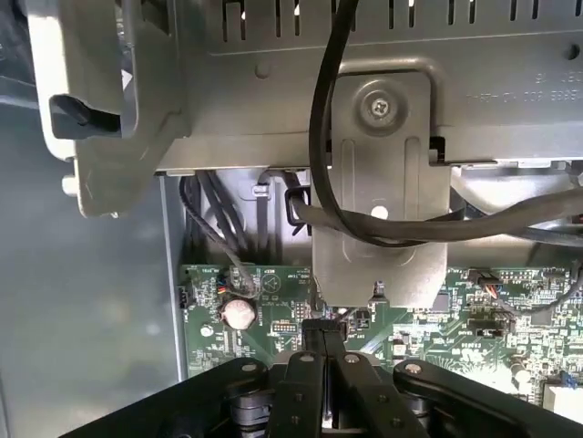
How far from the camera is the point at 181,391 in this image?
9.1 cm

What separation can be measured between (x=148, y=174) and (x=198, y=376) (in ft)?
0.196

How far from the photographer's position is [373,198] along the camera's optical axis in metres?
0.129

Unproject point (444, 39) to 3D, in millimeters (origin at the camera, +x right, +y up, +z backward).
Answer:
(51, 61, -120)

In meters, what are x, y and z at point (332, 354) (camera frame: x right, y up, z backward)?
(0.014, -0.045, -0.122)

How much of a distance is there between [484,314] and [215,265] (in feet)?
0.548

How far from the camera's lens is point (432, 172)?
0.125m

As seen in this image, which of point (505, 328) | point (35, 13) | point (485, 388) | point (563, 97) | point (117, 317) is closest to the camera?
point (35, 13)

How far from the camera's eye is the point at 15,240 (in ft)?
0.374

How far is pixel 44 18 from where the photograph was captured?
0.071 meters

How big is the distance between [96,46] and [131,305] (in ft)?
0.441

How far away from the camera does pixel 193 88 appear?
0.132 meters

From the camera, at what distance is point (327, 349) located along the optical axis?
12.6 cm

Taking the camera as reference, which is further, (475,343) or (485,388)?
(475,343)

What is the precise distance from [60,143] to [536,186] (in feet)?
0.788

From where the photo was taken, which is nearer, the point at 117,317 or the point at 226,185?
the point at 117,317

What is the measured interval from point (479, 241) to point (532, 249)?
0.032 m

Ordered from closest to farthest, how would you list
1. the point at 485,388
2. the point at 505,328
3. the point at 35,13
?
the point at 35,13 → the point at 485,388 → the point at 505,328

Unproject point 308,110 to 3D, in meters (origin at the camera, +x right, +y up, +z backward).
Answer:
(0.006, 0.040, -0.129)

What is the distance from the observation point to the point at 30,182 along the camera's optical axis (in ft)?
0.400

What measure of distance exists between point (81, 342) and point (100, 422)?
78 mm

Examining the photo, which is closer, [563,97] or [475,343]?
[563,97]

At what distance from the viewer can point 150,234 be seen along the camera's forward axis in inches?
8.07
